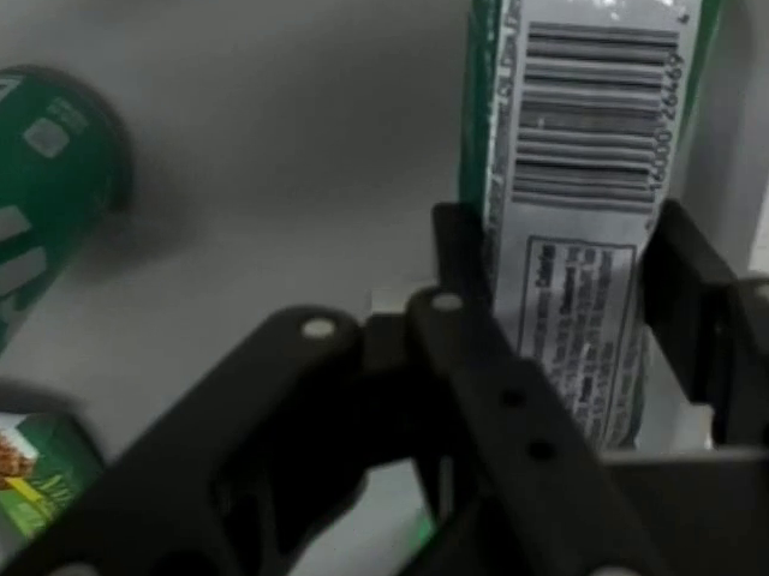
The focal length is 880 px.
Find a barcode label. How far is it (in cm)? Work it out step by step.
Pixel: (602, 73)
Edge pixels: (518, 112), (675, 123)
Apparent size = sqrt((675 - 518)^2 + (123 - 112)^2) = 157 px
Real size ≈ 2.6 cm
Distance from the camera = focal length * real size / apparent size = 880 * 2.6 / 157 = 14.6 cm
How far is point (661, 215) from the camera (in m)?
0.159
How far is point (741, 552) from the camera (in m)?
0.081
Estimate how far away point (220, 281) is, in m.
0.318
